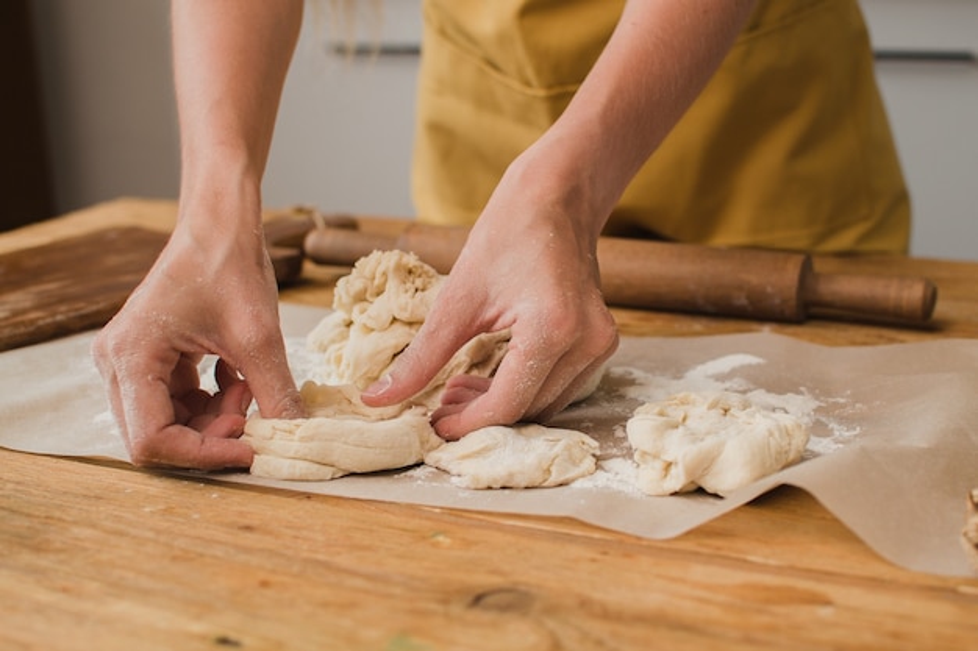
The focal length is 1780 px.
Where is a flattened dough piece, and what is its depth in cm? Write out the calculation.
Pixel: (338, 437)
Endpoints: (242, 439), (433, 431)
Apparent span = √((433 - 242)² + (439 - 431)²) = 191 px
True span ≈ 9.9 cm
Depth = focal length · true span / apparent span = 1780 · 9.9 / 191 = 92.3 cm
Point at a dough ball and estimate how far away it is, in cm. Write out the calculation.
Pixel: (391, 325)
Endpoints: (333, 309), (505, 353)
Apparent span = √((505 - 333)² + (353 - 309)²) = 178 px
True span ≈ 10.5 cm
Depth = focal length · true span / apparent span = 1780 · 10.5 / 178 = 105.0 cm
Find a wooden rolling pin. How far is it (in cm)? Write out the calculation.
Pixel: (683, 278)
Endpoints: (308, 236), (931, 302)
Apparent span = √((931 - 308)² + (302 - 236)²) = 626 px
True span ≈ 42.2 cm
Depth = focal length · true span / apparent span = 1780 · 42.2 / 626 = 120.0 cm
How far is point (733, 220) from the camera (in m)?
1.332
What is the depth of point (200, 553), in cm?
83.5
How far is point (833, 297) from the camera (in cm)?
118.1
